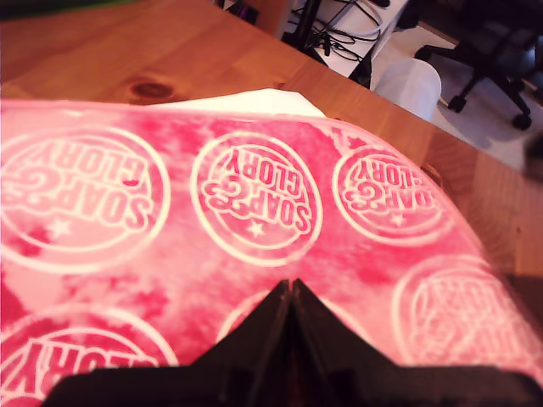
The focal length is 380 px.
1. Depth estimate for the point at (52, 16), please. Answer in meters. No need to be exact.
Roughly 0.31 m from the viewpoint.
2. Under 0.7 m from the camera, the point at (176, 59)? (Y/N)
Y
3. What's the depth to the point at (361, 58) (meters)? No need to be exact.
The point at (361, 58) sits about 1.13 m away.
